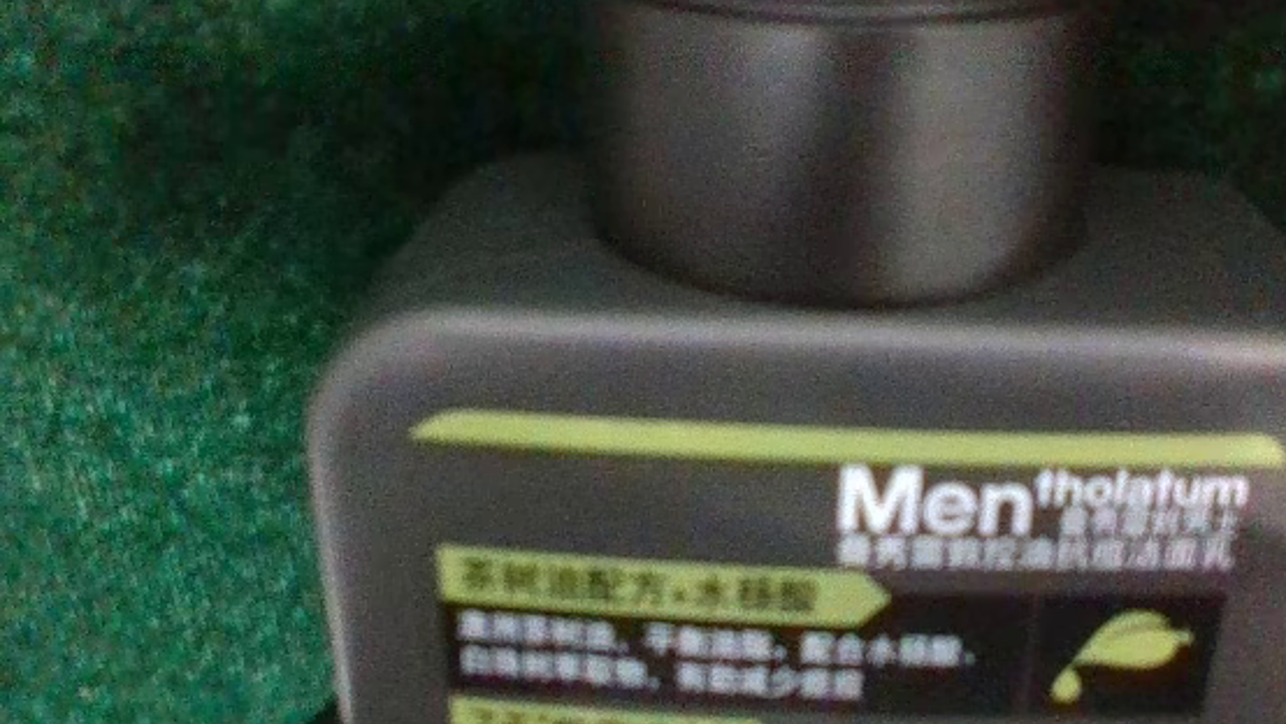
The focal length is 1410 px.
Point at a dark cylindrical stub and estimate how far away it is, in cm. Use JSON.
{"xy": [843, 49], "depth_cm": 7.2}
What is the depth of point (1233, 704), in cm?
8.7
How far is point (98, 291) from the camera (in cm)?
11.4
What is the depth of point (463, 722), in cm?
8.8
